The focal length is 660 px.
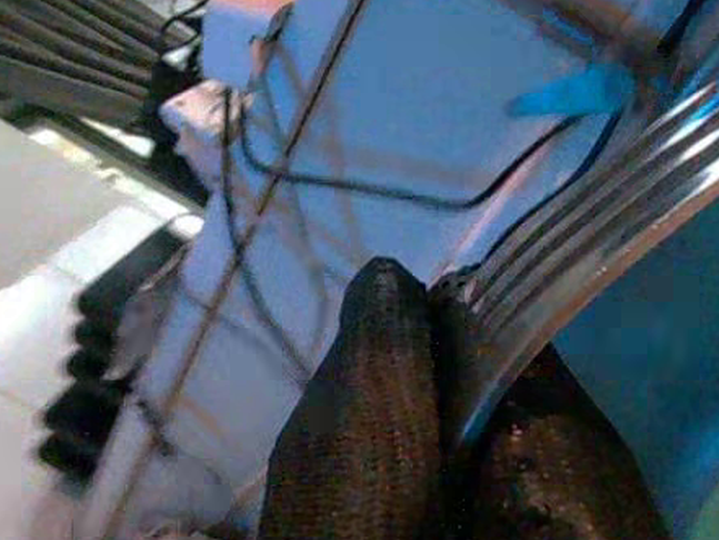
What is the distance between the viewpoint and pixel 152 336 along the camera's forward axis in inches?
25.32

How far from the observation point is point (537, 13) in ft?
1.27

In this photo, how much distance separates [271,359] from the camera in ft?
2.11

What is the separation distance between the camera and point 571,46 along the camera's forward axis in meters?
0.41

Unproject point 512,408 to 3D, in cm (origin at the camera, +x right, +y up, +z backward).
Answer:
(1.5, -1.4, -6.4)

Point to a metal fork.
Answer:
[633,209]

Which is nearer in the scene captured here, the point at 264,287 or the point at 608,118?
the point at 608,118

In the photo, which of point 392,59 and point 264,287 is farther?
point 264,287

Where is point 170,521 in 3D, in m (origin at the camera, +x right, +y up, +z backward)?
(-0.236, -0.314, -0.840)

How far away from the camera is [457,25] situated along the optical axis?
43.6cm

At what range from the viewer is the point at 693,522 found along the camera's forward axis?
1.356ft

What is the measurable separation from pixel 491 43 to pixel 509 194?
115 millimetres

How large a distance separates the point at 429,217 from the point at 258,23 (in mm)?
198

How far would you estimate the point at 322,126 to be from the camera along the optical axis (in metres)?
0.51

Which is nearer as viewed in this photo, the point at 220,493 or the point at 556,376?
the point at 556,376

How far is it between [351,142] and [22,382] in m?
0.83

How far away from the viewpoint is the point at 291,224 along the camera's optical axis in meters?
0.56

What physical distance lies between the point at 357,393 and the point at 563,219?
1.37 inches
